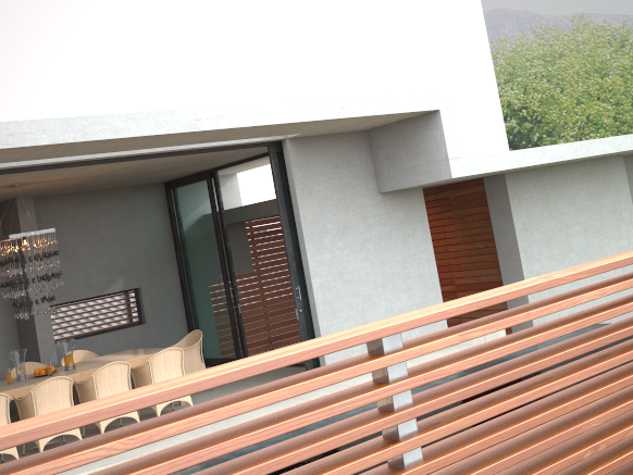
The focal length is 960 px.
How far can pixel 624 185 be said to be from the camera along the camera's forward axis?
1726 cm

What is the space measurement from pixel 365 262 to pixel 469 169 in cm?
197

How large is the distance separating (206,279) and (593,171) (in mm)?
7002

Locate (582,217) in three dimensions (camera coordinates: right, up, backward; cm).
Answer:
(459, 33, -1642)

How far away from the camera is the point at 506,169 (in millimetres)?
13122

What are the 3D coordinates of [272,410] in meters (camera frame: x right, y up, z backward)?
(-0.51, -2.03, -11.70)

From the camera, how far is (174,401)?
13.6 meters

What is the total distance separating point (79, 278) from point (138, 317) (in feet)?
4.29

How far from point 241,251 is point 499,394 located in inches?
581

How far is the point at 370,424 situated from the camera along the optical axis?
284 centimetres

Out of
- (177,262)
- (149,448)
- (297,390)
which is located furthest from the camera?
(177,262)

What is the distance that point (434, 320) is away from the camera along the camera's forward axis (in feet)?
9.94

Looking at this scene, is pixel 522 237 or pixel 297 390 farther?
pixel 522 237

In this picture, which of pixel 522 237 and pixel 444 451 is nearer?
pixel 444 451

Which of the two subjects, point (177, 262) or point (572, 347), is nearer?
point (572, 347)

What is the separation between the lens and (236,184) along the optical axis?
18.0m

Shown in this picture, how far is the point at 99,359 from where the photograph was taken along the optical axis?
13.5 metres

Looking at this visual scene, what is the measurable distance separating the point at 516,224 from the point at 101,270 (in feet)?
22.5

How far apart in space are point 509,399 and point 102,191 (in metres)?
13.9

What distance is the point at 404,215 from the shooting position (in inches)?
548

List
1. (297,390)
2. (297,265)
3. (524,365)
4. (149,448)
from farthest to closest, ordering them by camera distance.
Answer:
(297,265) → (149,448) → (524,365) → (297,390)

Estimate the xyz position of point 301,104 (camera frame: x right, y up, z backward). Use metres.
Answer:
(-0.17, 1.54, -11.10)

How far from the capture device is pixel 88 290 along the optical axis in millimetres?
16086
